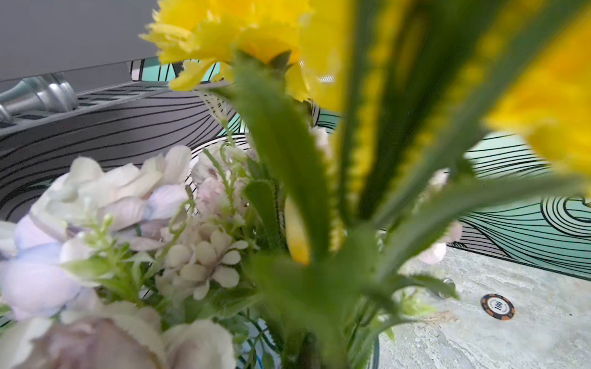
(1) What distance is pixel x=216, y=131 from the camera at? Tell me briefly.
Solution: About 45.7 centimeters.
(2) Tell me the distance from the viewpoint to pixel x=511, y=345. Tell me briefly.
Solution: Its depth is about 32.1 centimeters.
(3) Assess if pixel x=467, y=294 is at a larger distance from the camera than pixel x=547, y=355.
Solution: Yes
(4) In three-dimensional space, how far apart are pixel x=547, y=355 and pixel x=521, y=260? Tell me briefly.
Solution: Just about 21.5 centimeters.
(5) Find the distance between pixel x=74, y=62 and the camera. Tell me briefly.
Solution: Its depth is about 17.1 centimeters.
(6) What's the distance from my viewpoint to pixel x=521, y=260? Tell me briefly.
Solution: It's 47.2 centimeters away.
